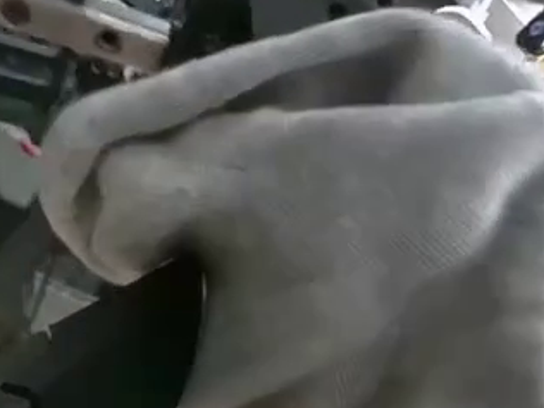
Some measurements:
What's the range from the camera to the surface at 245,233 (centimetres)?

8.8

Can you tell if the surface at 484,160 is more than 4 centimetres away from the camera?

Yes

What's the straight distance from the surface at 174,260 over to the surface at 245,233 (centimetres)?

1.6

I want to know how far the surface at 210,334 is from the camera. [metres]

0.097

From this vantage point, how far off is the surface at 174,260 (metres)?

0.097

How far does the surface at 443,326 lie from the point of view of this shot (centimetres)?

8.5

